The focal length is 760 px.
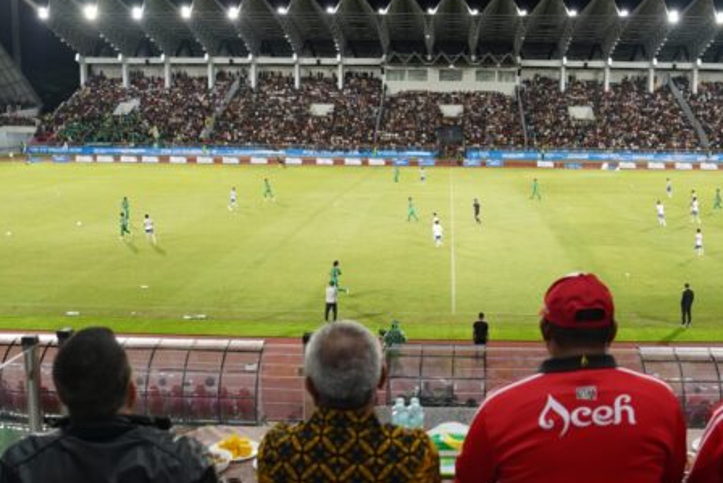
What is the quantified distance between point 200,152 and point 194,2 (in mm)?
19857

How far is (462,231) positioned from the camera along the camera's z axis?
99.1 feet

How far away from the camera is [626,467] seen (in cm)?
357

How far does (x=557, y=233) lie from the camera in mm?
29378

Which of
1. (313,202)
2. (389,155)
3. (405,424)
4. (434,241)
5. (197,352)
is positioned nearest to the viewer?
(405,424)

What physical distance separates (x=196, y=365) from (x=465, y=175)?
154 feet

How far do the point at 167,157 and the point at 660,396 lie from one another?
6980 cm

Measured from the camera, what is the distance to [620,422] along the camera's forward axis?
357 centimetres

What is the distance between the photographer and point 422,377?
936 centimetres

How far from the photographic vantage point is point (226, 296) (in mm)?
20833

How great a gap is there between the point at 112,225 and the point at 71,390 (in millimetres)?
30110

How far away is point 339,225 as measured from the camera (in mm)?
31596

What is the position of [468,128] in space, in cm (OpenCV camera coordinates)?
(1126, -1181, 7867)

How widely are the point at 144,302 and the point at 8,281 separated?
496 centimetres

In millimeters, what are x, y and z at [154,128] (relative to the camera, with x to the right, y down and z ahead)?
(-21382, -11812, 81639)

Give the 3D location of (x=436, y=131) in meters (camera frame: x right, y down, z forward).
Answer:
(7.87, -11.43, 78.69)

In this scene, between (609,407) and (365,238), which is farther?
(365,238)

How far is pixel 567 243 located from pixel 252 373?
18952mm

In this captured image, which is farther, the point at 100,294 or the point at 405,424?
the point at 100,294

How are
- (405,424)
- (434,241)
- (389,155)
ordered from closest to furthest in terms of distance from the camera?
(405,424) < (434,241) < (389,155)

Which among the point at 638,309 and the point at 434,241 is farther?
the point at 434,241

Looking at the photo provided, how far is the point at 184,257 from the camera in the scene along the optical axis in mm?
25799

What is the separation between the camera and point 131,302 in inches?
801
